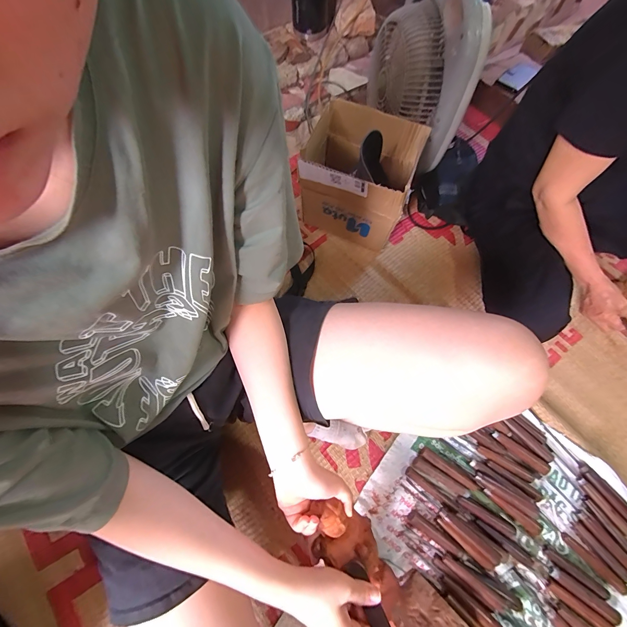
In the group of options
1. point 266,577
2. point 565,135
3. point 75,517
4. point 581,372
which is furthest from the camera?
point 581,372

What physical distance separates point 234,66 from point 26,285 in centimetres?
18.3

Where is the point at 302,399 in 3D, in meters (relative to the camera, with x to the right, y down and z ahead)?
(-0.014, 0.110, 0.387)

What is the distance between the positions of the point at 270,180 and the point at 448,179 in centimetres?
78.1

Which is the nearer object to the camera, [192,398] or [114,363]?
[114,363]

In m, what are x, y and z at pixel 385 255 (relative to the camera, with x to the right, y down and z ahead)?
(0.189, -0.153, 0.802)

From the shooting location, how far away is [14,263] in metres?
0.174

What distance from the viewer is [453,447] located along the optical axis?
23.86 inches

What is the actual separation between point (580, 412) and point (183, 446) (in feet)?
2.562

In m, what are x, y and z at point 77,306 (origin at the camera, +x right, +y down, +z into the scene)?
(-0.156, -0.005, 0.202)

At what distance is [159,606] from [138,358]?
0.993 ft

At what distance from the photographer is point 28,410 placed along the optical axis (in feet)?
0.765

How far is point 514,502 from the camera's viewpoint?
0.542 metres

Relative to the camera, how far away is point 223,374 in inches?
15.58

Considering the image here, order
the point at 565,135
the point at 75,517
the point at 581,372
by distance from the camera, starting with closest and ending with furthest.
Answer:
the point at 75,517, the point at 565,135, the point at 581,372

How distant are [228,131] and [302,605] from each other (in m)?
0.450

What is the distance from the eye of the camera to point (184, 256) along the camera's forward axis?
0.257 metres

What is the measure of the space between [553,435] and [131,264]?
787 millimetres

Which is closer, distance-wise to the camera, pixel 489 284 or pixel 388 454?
pixel 388 454

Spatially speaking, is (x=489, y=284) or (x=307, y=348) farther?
(x=489, y=284)

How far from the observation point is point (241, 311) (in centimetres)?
37.8

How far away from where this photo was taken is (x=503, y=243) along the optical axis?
2.400ft

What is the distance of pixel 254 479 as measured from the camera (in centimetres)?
55.1
